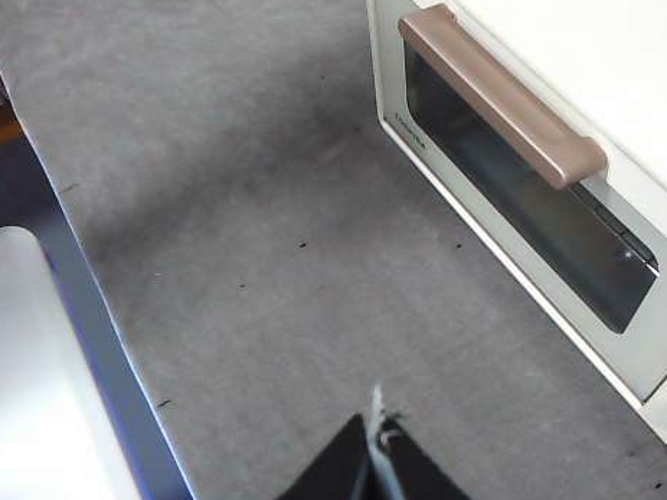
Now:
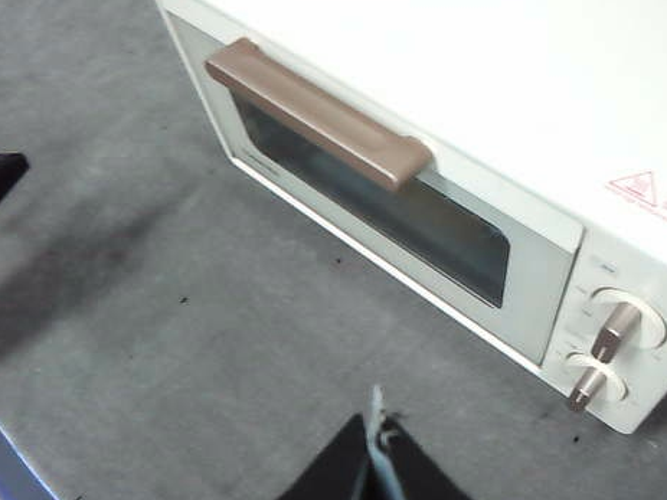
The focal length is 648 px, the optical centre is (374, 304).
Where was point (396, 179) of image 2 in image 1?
[565, 177]
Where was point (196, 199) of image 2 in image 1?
[336, 152]
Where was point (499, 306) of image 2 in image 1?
[619, 330]
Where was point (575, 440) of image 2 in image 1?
[657, 486]
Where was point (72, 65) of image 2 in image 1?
out of view
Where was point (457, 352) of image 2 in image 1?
[556, 365]
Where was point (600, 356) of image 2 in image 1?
out of view
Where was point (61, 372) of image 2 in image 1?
[176, 282]
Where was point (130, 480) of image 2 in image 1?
[216, 398]
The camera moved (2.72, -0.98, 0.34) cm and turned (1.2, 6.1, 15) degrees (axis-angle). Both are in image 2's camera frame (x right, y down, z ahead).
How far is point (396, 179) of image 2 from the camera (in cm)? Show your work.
Match in image 1: (565, 177)
Lens distortion: small
Corrected for the turn = (565, 177) rotated by (-1.2, -6.1, -15) degrees = (456, 159)
Disparity in x = 456 - 396 = 60 px
Pixels from centre = 456 - 374 = 82 px
Depth = (focal length * move right - pixels from centre * move ahead) / disparity = (648 * 2.72 - 82 * 0.34) / 60 = (1762.56 - 27.88) / 60 = 1734.68 / 60 = 28.9 cm
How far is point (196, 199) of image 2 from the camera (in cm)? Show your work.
Match in image 1: (336, 152)
Lens distortion: small
Corrected for the turn = (336, 152) rotated by (-1.2, -6.1, -15) degrees = (230, 188)
Disparity in x = 230 - 196 = 34 px
Pixels from centre = 230 - 374 = -144 px
Depth = (focal length * move right - pixels from centre * move ahead) / disparity = (648 * 2.72 - (-144) * 0.34) / 34 = (1762.56 - (-48.96)) / 34 = 1811.52 / 34 = 53.3 cm
